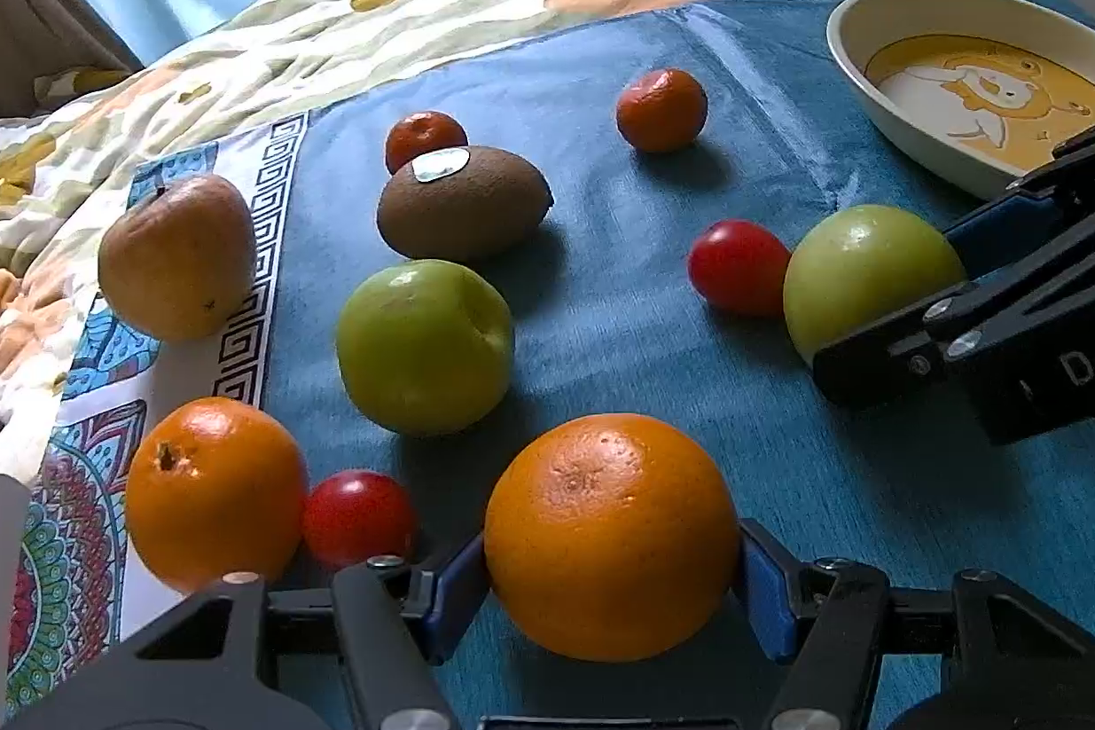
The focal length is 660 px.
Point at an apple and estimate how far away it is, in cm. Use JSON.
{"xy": [423, 333], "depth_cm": 17.4}
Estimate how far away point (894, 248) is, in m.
0.16
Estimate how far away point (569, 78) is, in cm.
31.9
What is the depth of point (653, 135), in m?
0.26
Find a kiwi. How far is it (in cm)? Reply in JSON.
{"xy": [462, 205], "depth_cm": 22.4}
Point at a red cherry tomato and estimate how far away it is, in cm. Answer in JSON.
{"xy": [738, 265], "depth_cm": 20.2}
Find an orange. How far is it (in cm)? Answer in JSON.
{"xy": [610, 525], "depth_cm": 12.3}
